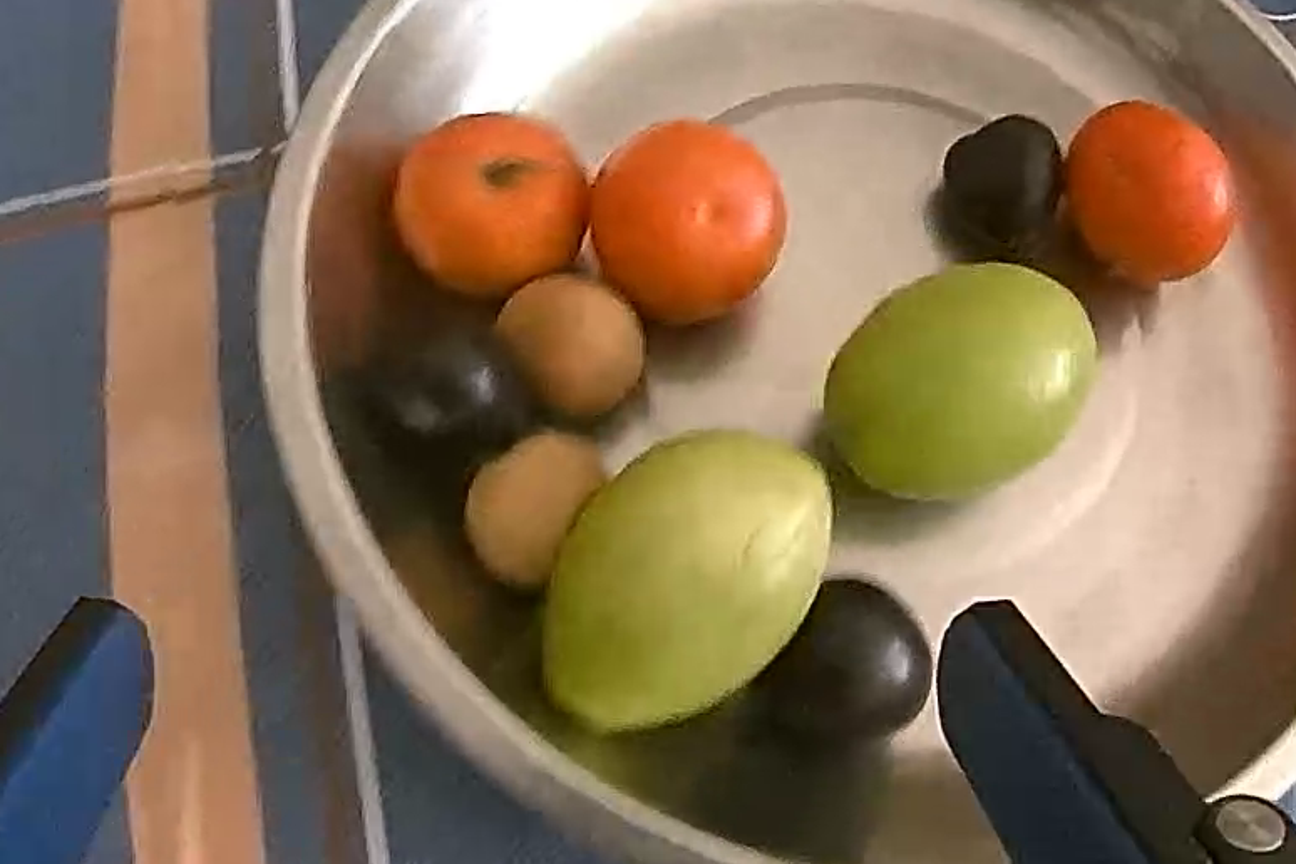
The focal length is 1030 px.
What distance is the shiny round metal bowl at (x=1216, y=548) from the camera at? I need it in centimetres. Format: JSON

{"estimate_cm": 16.9}

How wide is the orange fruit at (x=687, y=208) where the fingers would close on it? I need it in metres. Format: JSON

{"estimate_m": 0.036}

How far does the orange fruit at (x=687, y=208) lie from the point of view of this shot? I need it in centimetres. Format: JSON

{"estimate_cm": 17.8}

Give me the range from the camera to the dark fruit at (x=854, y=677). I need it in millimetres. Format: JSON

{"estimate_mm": 151}

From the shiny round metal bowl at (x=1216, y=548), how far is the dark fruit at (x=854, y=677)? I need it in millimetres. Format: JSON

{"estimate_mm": 87}

